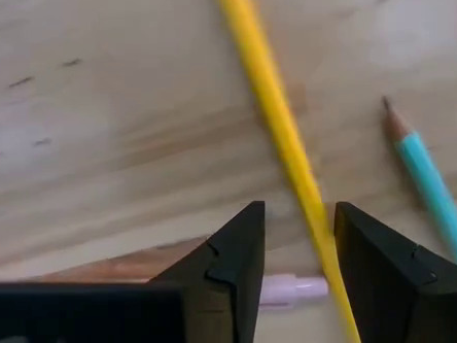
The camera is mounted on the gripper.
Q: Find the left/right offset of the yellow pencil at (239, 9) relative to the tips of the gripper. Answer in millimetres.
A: 20 millimetres left
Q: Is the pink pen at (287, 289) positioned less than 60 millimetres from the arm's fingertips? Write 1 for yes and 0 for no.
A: 1
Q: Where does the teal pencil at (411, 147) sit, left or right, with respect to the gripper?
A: right
